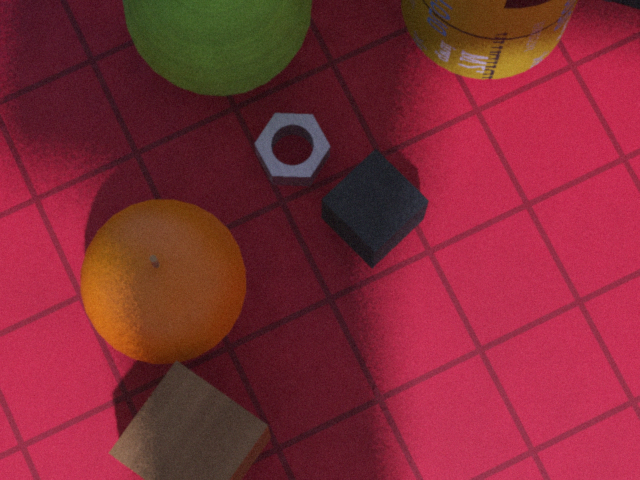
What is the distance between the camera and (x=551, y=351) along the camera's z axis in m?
0.594

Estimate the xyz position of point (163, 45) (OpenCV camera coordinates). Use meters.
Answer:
(-0.058, -0.072, 0.568)

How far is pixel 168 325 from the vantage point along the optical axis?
1.787 feet

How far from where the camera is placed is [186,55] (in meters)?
0.566

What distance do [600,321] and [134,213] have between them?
186mm

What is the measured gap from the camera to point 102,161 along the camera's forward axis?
2.004 feet

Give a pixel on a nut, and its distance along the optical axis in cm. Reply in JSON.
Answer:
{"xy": [287, 128], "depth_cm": 60.4}

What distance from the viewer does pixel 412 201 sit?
0.578 metres

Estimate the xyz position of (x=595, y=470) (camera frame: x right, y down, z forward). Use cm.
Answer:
(10.5, 8.8, 58.3)

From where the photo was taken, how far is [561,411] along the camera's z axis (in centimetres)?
58.8

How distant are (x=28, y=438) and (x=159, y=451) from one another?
2.69 inches

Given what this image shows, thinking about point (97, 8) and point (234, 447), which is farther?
point (97, 8)

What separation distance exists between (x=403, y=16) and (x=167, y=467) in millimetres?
206

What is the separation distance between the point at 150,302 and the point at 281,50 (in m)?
0.109

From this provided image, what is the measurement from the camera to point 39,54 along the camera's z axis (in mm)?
621

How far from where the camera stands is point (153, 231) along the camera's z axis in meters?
0.548

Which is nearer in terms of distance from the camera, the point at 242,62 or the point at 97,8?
the point at 242,62

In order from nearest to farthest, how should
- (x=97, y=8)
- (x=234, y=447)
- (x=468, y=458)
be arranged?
(x=234, y=447) → (x=468, y=458) → (x=97, y=8)
